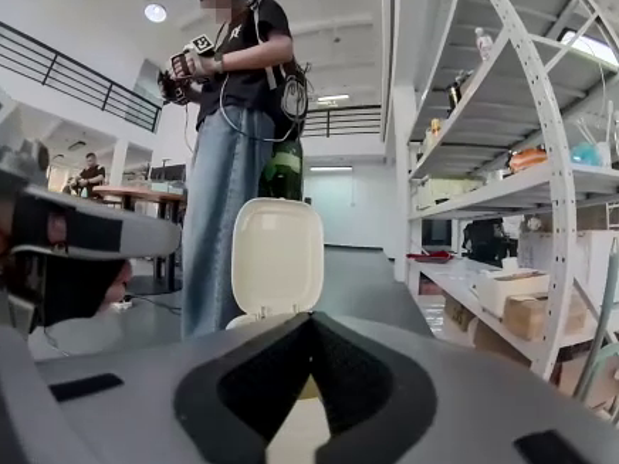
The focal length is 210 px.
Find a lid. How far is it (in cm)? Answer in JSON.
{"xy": [277, 257], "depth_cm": 42.4}
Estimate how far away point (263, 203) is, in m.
0.421
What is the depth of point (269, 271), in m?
0.411
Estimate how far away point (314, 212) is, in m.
0.455
